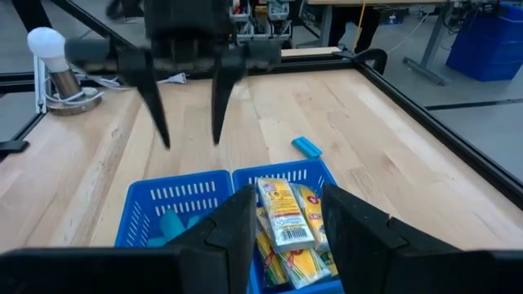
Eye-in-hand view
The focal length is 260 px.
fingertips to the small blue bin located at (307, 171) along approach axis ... 0.21 metres
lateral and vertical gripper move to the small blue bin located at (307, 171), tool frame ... 0.05 metres to the right and 0.09 metres down
